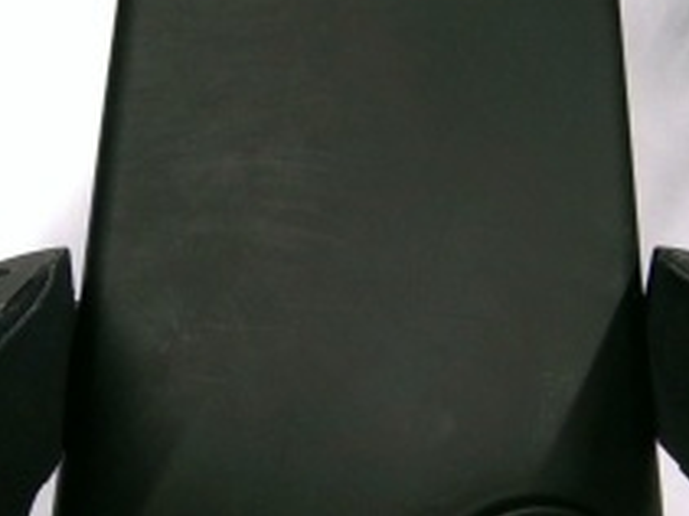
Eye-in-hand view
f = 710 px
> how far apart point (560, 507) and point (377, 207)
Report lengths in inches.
My estimate is 1.6 in.
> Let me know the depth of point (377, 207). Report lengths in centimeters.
I'd say 8.9 cm.
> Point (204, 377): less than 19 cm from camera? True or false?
true
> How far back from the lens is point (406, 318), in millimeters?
Approximately 86 mm.
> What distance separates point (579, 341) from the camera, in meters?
0.087 m.
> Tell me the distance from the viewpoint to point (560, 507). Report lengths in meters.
Depth: 0.082 m.
